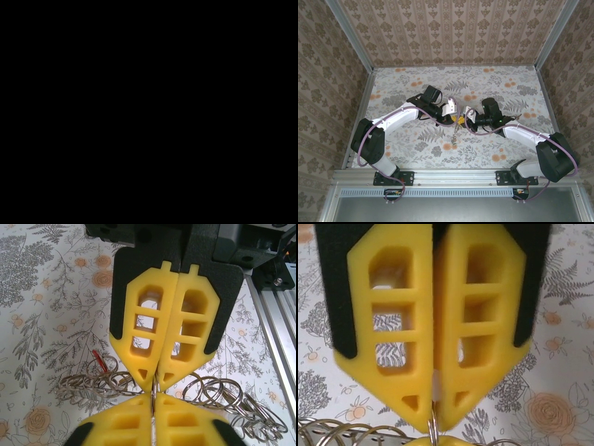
1. Depth of the spot at (460, 263) from the viewer? Tell me briefly.
Along the camera's viewing axis, the spot at (460, 263) is 7.3 cm out.
2. Find the distance between the spot at (546, 244) and the camera. Tell me briefly.
The spot at (546, 244) sits 7.8 cm from the camera.
3. Please report the distance between the lens and the spot at (569, 290). Tell me briefly.
Along the camera's viewing axis, the spot at (569, 290) is 35.5 cm out.
4. How far does the spot at (353, 303) lie from the point of view of this shot? Tell me briefly.
Along the camera's viewing axis, the spot at (353, 303) is 6.9 cm out.
5. What's the distance between the spot at (506, 373) and the spot at (569, 290)? Tell me briefly.
A string stretched from the spot at (506, 373) to the spot at (569, 290) would measure 30.6 cm.
6. What depth would a depth sensor at the camera report for the spot at (522, 306)? Tell me briefly.
From where the picture was taken, the spot at (522, 306) is about 8.2 cm away.
7. Compute the depth of the spot at (462, 280) in camera coordinates. Tell me briefly.
The spot at (462, 280) has a depth from the camera of 7.5 cm.
8. What's the camera's distance to the spot at (506, 373)? Tell me briefly.
The camera sees the spot at (506, 373) at a depth of 8.7 cm.
